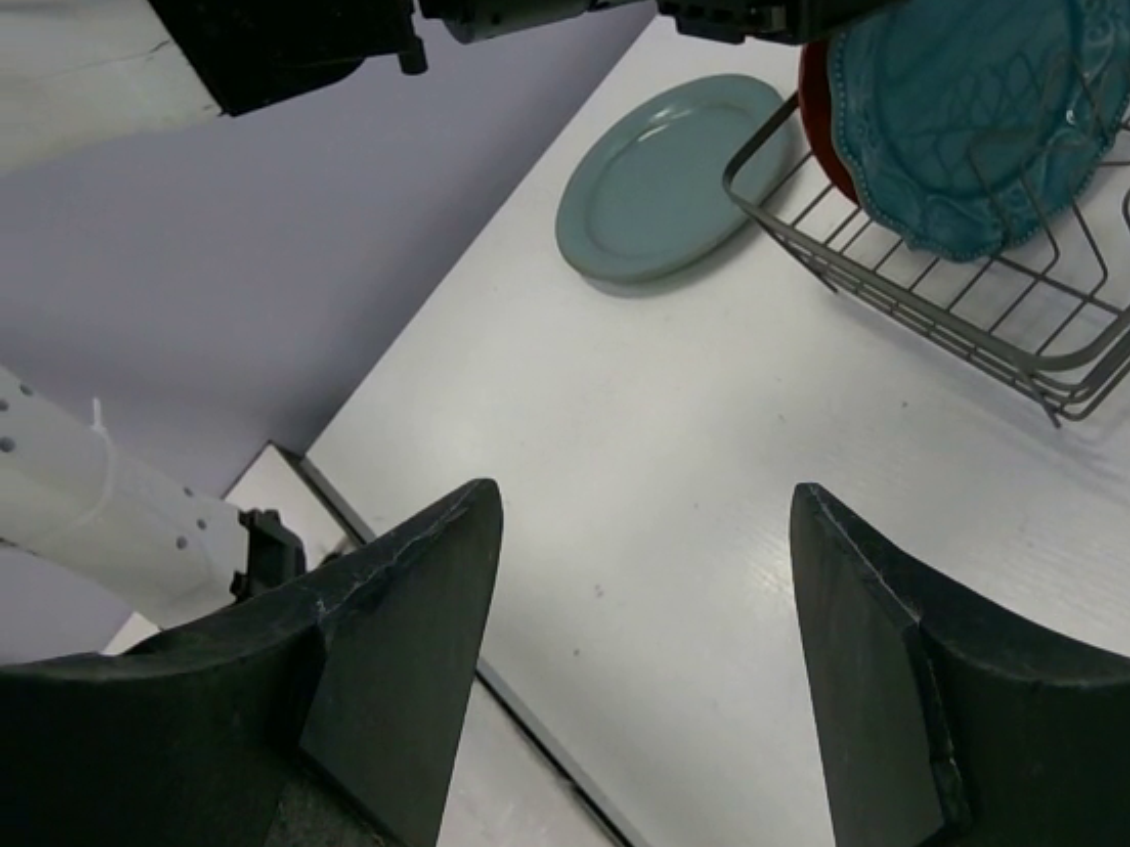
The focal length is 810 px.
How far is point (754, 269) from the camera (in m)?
0.586
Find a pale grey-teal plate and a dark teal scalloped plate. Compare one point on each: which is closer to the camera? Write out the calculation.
Pale grey-teal plate: pixel (647, 207), depth: about 67.5 cm
Dark teal scalloped plate: pixel (979, 95), depth: about 43.1 cm
Comparison: 43.1 < 67.5
Closer: dark teal scalloped plate
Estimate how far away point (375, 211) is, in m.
0.781
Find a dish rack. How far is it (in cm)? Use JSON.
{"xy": [1057, 316], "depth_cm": 44.6}
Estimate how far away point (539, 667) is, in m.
0.509
